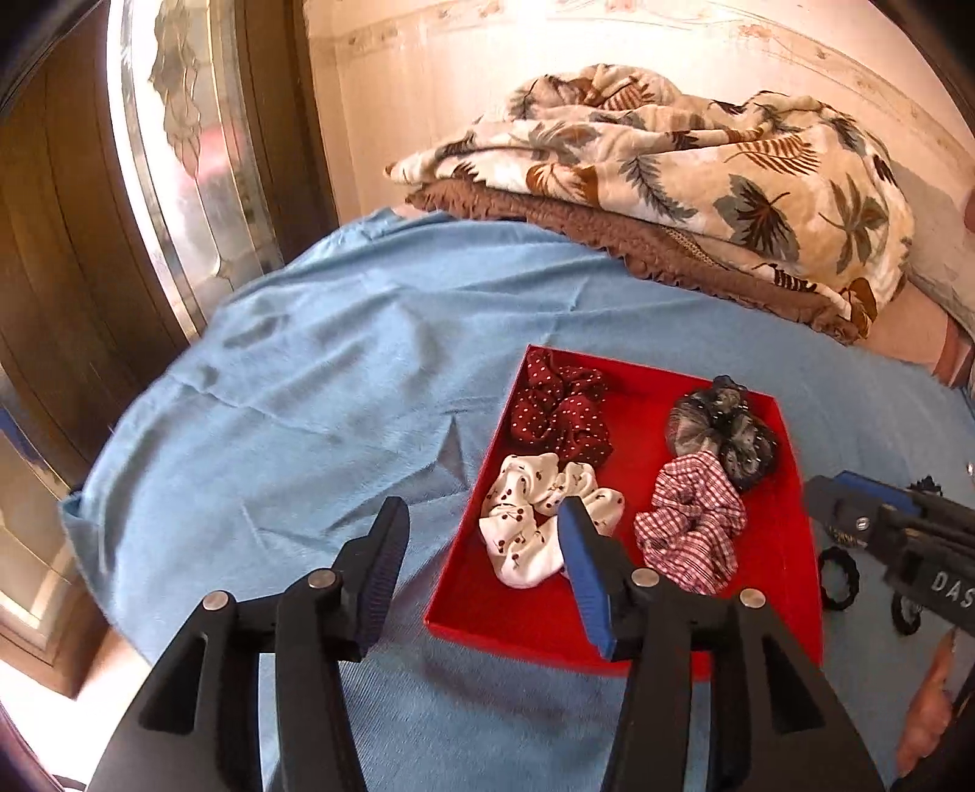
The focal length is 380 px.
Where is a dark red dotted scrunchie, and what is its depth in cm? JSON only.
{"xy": [556, 413], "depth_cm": 27.0}
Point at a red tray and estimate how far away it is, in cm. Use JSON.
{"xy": [533, 625], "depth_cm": 18.2}
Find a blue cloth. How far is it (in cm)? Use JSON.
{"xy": [353, 378], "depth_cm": 34.1}
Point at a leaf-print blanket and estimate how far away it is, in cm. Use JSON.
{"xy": [662, 155], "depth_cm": 41.3}
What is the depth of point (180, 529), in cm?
21.9
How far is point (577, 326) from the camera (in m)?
0.39
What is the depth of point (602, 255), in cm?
49.1
